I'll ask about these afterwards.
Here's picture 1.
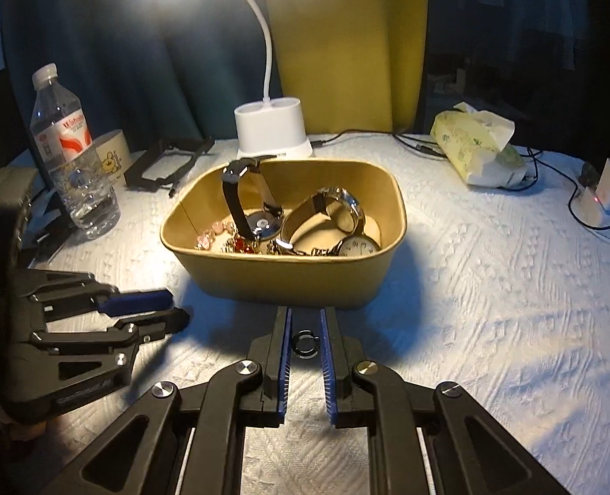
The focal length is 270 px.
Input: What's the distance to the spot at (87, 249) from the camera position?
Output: 251 mm
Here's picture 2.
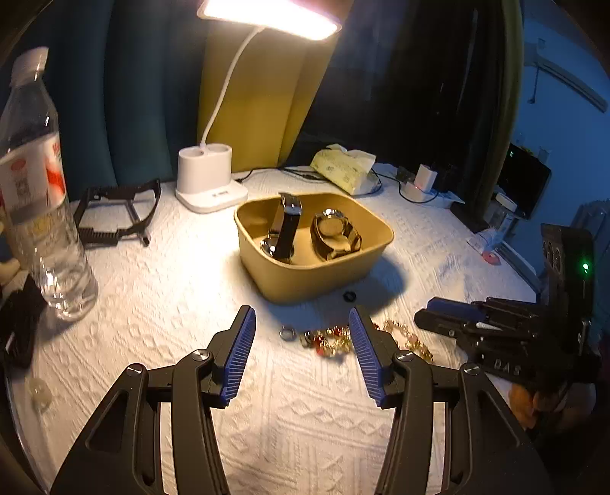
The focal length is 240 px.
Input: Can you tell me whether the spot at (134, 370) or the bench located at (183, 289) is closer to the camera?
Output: The spot at (134, 370)
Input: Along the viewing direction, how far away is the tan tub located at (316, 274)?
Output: 190 mm
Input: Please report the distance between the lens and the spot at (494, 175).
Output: 746 mm
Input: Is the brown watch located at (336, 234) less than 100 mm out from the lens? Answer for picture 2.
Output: No
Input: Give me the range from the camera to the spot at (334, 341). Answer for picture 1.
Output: 92 mm
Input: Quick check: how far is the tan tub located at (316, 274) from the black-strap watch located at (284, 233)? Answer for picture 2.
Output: 58 mm
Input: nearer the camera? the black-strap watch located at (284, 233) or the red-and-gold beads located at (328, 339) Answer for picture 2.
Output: The red-and-gold beads
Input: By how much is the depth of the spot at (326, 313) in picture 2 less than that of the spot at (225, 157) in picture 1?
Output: 160 mm
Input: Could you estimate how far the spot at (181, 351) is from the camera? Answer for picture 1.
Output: 161 mm
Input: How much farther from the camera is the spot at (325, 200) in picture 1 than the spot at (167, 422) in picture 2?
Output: 109 mm
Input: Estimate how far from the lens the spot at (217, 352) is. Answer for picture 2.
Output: 79 mm
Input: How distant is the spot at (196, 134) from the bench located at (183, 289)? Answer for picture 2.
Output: 304 mm
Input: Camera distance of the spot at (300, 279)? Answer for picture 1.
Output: 148 mm
